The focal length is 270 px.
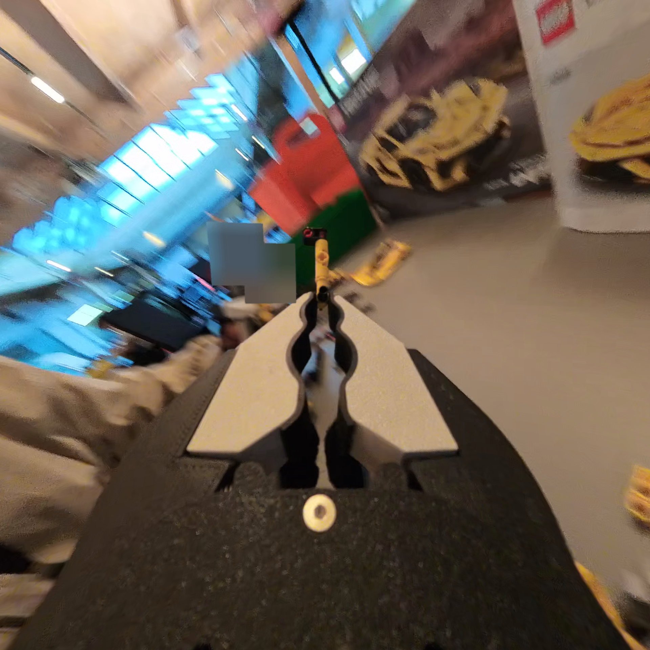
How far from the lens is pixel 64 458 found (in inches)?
14.16

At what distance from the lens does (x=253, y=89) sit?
193.27 inches

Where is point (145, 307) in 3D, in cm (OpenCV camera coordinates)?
(-99.3, -9.8, 150.8)

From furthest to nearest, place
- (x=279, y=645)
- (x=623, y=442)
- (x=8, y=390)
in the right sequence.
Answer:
(x=8, y=390)
(x=623, y=442)
(x=279, y=645)

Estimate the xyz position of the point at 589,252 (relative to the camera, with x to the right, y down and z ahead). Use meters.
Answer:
(0.226, -0.062, 0.233)

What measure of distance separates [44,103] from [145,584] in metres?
5.364

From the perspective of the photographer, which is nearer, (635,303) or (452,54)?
(635,303)

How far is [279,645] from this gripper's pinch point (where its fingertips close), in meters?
0.130

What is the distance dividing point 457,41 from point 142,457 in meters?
0.468

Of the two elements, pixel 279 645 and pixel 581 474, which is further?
pixel 581 474

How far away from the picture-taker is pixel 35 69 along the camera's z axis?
289.8 cm

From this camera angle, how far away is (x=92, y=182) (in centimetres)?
403.4

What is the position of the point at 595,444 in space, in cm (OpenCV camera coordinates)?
(14.2, 6.3, 14.3)

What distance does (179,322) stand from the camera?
1573 mm

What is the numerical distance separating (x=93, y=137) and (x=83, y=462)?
5452 millimetres

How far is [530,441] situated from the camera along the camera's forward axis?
162mm

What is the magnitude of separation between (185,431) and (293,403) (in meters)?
0.028

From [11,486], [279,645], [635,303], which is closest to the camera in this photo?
[279,645]

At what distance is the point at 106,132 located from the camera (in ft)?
12.979

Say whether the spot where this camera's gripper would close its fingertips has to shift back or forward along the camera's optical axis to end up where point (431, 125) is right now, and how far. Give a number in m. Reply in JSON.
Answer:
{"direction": "forward", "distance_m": 0.243}

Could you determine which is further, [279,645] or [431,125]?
[431,125]

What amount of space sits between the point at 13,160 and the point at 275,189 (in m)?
5.094

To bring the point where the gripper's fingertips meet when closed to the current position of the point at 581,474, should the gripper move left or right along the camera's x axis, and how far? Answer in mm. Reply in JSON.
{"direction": "right", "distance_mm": 132}

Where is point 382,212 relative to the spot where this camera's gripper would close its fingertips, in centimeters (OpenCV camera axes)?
(13.3, -24.3, 47.2)

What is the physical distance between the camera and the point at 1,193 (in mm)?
3631

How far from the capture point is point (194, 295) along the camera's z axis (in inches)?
190.59

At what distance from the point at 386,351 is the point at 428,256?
0.351 meters
